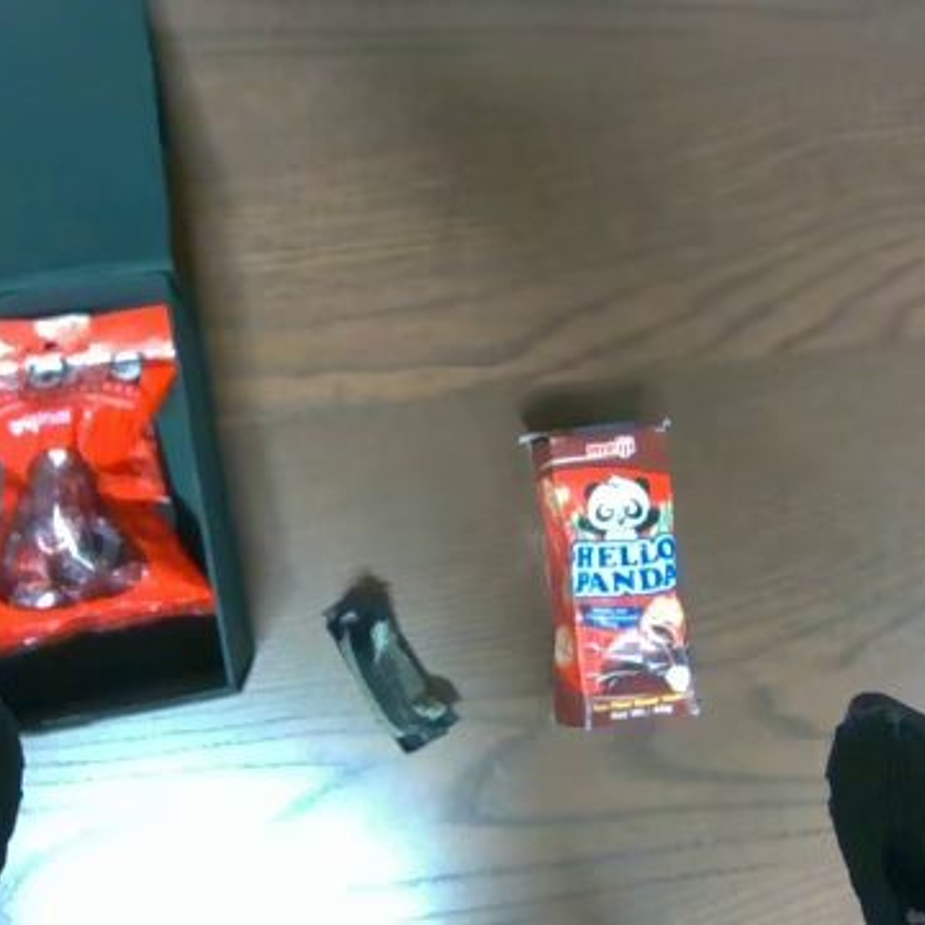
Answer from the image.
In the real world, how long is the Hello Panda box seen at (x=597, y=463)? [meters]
about 0.140 meters
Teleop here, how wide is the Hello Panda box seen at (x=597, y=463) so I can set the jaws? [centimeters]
about 6.3 centimeters
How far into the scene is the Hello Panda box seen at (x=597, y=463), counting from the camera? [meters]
about 0.397 meters
